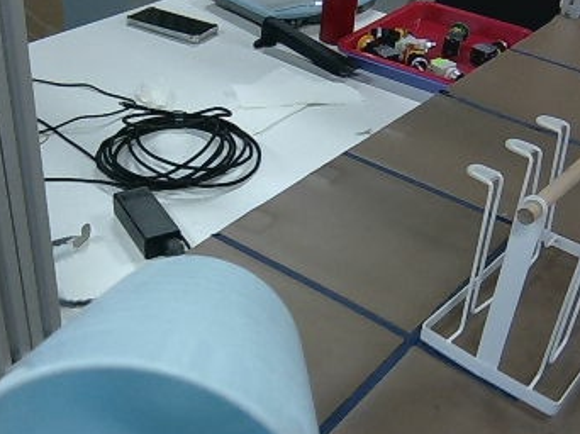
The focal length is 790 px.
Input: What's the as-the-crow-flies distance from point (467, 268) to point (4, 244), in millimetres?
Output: 459 millimetres
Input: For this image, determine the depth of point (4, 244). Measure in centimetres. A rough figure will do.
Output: 55 centimetres
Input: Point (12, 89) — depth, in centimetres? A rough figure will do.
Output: 51 centimetres
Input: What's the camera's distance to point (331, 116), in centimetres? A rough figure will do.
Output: 122 centimetres
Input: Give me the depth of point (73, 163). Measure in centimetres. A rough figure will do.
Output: 106 centimetres
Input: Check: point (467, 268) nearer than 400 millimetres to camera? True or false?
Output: False
